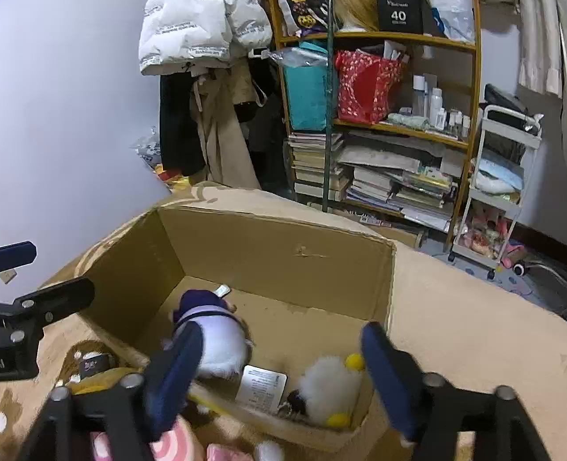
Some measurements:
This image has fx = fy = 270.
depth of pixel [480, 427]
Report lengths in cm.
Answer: 4.8 cm
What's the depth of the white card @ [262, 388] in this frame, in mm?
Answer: 216 mm
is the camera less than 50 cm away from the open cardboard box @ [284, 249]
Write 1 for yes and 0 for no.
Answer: 1
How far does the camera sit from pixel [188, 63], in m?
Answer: 0.757 m
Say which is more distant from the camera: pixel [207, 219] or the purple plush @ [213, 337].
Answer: pixel [207, 219]
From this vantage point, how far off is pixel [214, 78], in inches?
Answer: 35.7 in
